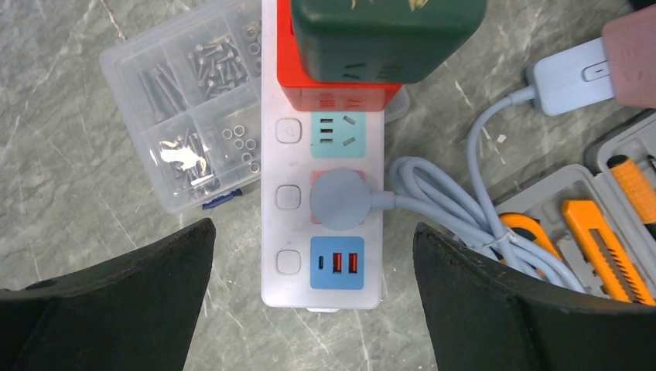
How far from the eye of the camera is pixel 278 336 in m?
0.295

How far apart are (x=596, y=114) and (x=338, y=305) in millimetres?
263

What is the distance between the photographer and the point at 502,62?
0.907 ft

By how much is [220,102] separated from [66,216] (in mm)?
175

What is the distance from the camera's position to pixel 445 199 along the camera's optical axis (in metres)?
0.221

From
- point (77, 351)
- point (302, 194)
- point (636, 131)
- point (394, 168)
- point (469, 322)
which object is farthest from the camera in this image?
point (636, 131)

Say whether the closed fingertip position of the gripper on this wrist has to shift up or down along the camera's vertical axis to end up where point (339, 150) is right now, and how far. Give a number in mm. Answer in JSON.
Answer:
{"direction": "up", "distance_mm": 41}

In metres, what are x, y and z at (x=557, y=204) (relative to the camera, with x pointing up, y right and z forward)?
(-0.014, 0.192, 0.276)

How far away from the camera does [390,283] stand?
288 millimetres

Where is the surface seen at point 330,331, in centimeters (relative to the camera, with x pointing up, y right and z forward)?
(-12.7, 0.3, 29.2)

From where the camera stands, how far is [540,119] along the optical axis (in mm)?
277

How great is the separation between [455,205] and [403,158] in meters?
0.047

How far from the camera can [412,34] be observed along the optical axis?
9.6 cm

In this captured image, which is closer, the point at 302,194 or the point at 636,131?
the point at 302,194

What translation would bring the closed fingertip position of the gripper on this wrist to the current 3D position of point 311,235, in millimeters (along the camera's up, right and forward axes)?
(-13, -4, 63)

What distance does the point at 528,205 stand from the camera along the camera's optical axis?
261mm

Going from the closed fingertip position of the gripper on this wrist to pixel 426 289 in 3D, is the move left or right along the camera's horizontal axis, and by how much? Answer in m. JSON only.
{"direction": "right", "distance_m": 0.044}

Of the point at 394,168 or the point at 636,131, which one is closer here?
the point at 394,168

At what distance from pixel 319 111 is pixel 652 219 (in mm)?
266

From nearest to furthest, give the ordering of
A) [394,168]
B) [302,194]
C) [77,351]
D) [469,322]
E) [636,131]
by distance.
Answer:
[77,351] < [469,322] < [302,194] < [394,168] < [636,131]

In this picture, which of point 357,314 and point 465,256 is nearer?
point 465,256

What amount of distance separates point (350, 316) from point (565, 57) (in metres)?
0.262

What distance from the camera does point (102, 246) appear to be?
11.78 inches

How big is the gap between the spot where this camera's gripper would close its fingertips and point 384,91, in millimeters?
71

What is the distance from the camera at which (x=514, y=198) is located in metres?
0.261

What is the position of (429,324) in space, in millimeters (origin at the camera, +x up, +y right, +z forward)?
(-52, 39, 125)

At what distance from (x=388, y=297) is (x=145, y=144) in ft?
0.760
